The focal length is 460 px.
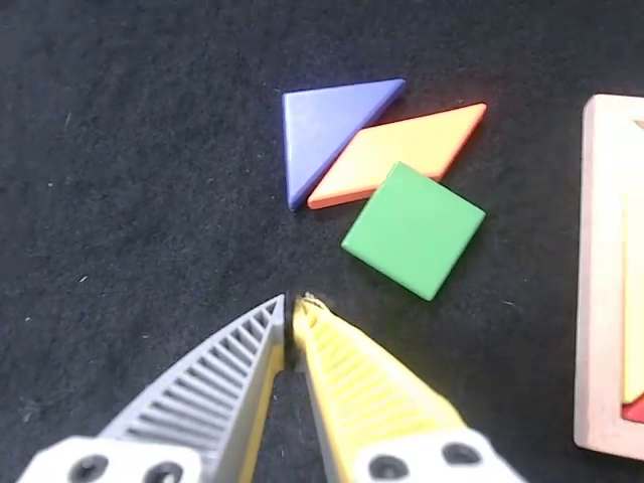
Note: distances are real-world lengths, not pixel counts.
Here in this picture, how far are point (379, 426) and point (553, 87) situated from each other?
150 mm

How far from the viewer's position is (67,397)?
0.160 meters

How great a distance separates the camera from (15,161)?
189 mm

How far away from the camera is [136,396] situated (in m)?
0.158

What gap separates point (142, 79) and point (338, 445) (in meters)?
0.169

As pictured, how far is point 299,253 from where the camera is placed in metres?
0.166

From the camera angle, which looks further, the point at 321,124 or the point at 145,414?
the point at 321,124

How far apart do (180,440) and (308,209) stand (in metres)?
0.101

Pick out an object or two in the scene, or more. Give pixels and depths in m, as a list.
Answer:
- green square [413, 230]: 0.151 m

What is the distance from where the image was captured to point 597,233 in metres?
0.154

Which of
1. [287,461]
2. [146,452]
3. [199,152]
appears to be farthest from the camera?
[199,152]

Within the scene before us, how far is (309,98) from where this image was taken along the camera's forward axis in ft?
0.567

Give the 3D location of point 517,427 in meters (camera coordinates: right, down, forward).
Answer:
(0.065, 0.060, 0.144)

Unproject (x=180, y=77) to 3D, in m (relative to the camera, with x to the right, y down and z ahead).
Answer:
(-0.055, -0.066, 0.192)

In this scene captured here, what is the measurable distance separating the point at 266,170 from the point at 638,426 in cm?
14.7

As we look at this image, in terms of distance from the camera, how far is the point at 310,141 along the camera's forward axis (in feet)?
0.551

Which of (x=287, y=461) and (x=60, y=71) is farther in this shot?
(x=60, y=71)

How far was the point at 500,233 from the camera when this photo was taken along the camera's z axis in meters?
0.161
